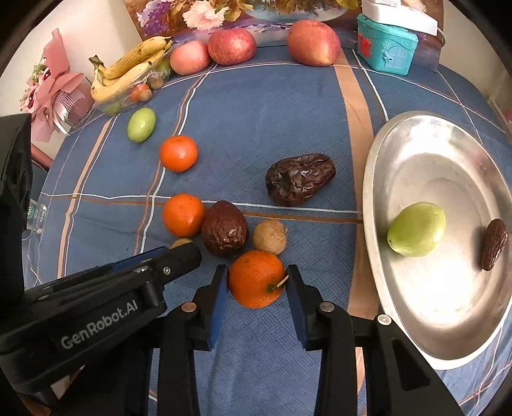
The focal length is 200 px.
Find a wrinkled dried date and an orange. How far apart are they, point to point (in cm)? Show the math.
Wrinkled dried date: at (292, 179), depth ≈ 12.7 cm
Orange: at (256, 272), depth ≈ 11.0 cm
Offset across the image ≈ 6.1 cm
Depth offset = 12.7 - 11.0 = 1.7 cm
Distance = √(offset across the image² + depth offset²) = √(6.1² + 1.7²) = 6.3 cm
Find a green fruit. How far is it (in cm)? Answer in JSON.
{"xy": [143, 120], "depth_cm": 20.2}
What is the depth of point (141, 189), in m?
0.195
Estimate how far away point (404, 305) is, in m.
0.105
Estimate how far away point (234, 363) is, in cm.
12.3
